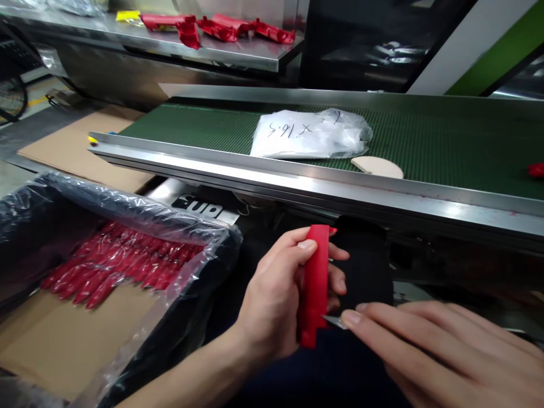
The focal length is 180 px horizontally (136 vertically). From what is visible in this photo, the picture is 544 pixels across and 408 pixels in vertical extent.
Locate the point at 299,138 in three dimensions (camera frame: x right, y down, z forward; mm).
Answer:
(56, -175, 363)

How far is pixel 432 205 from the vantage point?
0.868 feet

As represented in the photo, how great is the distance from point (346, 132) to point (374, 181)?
14.9 centimetres

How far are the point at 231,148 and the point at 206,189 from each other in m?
0.31

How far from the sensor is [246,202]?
472 mm

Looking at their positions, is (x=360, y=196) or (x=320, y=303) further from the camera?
(x=360, y=196)

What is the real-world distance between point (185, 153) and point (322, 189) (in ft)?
1.00

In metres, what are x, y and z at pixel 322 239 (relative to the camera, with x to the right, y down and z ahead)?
(0.046, 0.042, 0.160)

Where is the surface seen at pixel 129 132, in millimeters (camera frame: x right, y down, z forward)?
(-383, -254, 498)

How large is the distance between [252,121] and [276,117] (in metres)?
0.07

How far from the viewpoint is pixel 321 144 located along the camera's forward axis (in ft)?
1.16

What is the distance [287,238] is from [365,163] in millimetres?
253

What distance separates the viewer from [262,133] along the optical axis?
381 millimetres

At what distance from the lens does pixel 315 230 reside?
168 mm

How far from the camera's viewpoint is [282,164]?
0.33 meters

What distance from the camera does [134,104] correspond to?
83.2 cm

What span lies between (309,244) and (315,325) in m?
0.08

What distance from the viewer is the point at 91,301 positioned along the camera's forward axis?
0.52 metres

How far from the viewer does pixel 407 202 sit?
271 mm
